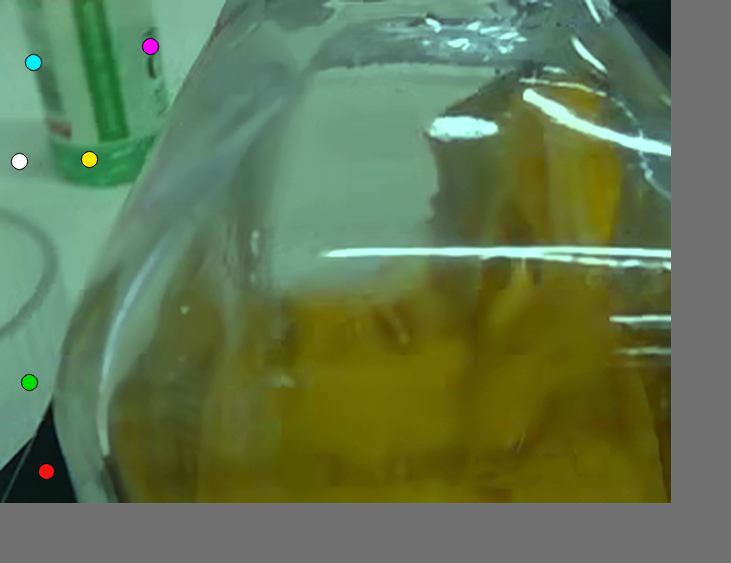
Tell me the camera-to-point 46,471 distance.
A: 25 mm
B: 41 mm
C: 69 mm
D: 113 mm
C: 69 mm
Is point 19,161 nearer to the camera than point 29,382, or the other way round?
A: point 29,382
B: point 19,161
A: point 29,382
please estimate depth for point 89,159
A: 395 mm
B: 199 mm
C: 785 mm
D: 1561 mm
A: 395 mm
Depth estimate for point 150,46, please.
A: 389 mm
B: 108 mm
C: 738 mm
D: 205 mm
A: 389 mm
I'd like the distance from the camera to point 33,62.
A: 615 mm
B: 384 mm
B: 384 mm
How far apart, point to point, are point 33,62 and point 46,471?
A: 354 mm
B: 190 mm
A: 354 mm
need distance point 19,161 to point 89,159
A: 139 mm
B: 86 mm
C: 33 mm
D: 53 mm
D: 53 mm
